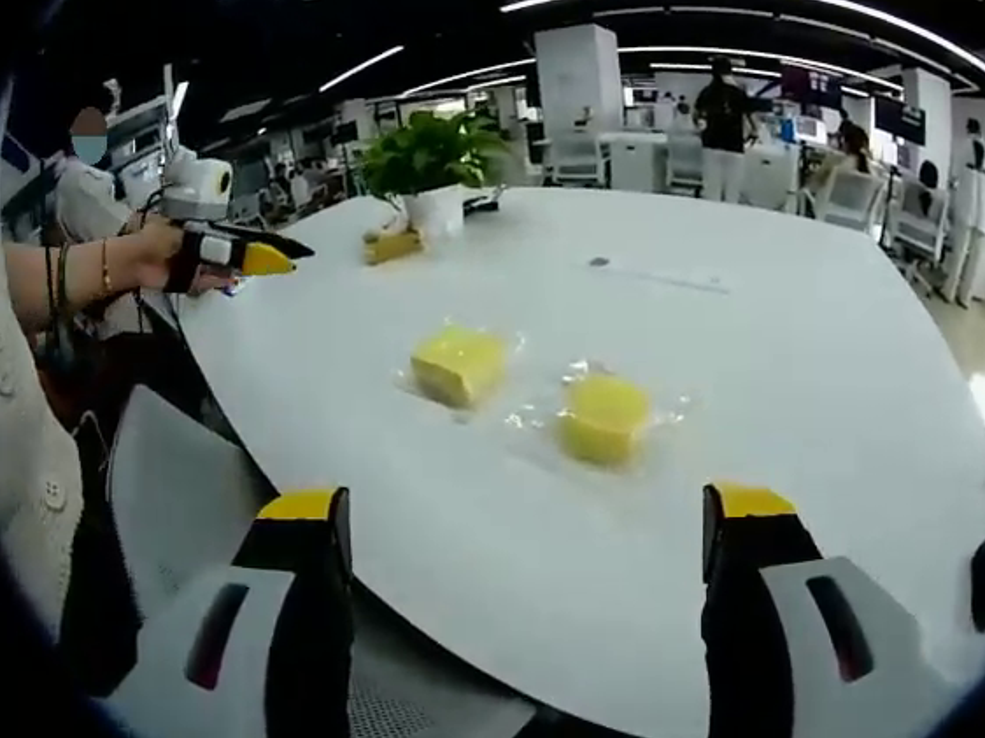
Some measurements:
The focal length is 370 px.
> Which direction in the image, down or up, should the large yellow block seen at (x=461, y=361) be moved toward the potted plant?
Up
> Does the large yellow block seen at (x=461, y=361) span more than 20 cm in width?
No
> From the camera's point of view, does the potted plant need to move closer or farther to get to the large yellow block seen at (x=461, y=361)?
Closer
